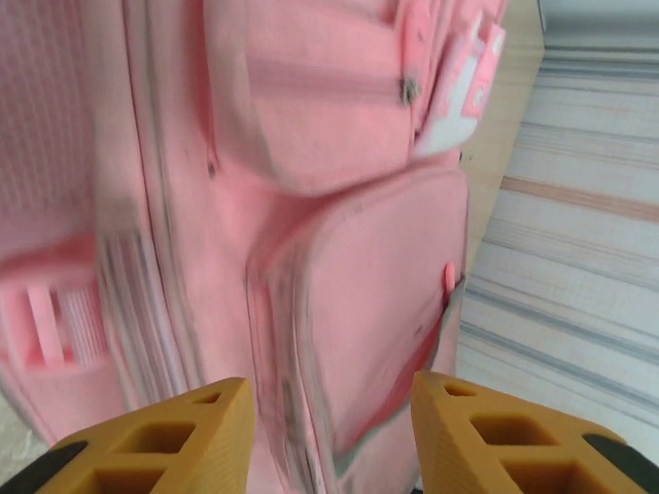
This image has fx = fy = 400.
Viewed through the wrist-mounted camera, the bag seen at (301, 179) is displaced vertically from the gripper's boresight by 30 millimetres up.
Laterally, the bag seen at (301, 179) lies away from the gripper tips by 10 millimetres to the left.
